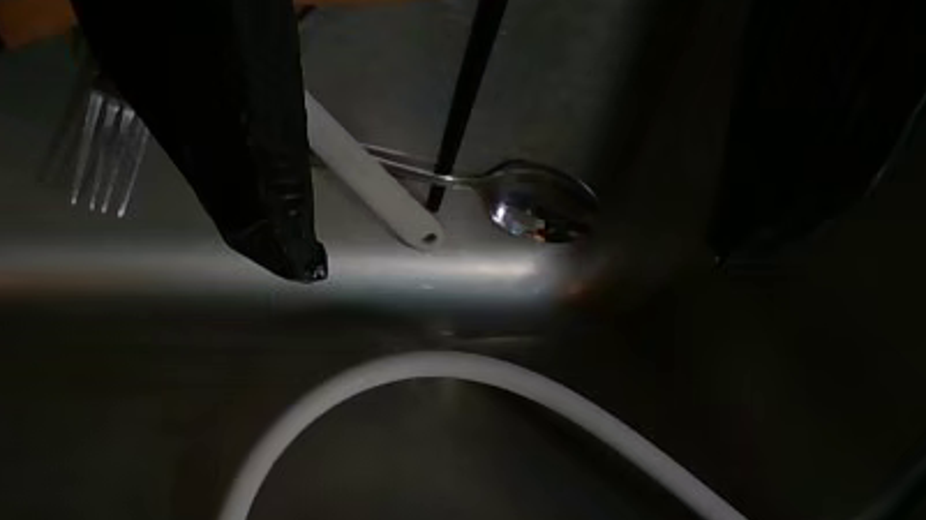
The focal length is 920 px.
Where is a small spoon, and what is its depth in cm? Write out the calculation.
Position in the image: (534, 199)
Opposite edges: (383, 163), (596, 216)
Apparent size = sqrt((596 - 383)^2 + (216 - 163)^2) = 219 px
Actual size: about 10.8 cm
Distance from the camera = focal length * actual size / apparent size = 920 * 10.8 / 219 = 45.4 cm
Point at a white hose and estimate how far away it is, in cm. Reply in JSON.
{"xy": [421, 366], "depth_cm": 38.2}
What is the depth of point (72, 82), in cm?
35.1
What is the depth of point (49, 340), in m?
0.39
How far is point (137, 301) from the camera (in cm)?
40.5
